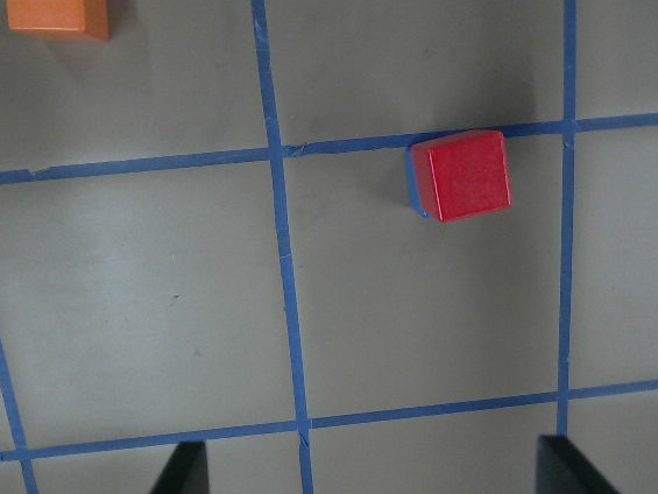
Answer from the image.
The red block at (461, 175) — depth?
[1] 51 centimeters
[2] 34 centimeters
2
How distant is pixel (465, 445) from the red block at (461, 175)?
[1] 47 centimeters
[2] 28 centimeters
2
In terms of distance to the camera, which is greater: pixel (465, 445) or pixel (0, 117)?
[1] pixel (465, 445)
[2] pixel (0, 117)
1
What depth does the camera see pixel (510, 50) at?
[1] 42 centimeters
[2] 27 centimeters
1
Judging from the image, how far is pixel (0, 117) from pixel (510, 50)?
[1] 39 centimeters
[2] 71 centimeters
1
